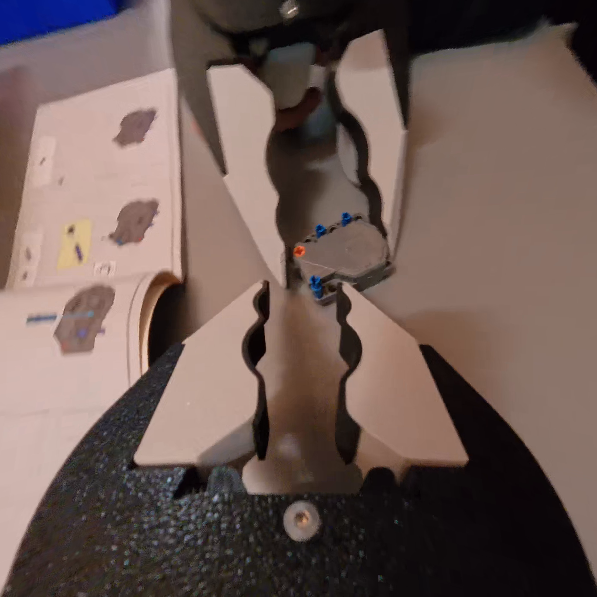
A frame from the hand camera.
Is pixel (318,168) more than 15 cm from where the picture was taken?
yes
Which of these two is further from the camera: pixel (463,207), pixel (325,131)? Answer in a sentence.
Between pixel (463,207) and pixel (325,131), the one lying at greater depth is pixel (325,131).
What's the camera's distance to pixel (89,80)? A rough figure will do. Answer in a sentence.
In camera coordinates, pixel (89,80) has a depth of 28 cm.
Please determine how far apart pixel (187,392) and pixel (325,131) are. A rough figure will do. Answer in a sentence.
From pixel (187,392) to pixel (325,131) it is 21 cm.
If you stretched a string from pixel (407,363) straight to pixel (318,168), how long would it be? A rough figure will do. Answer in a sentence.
Going straight from pixel (407,363) to pixel (318,168) covers 16 cm.
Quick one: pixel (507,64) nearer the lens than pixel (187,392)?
no
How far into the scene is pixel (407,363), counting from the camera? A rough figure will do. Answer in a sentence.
Looking through the camera, pixel (407,363) is about 9 cm away.
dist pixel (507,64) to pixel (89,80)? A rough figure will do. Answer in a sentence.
The distance of pixel (507,64) from pixel (89,80) is about 34 cm.
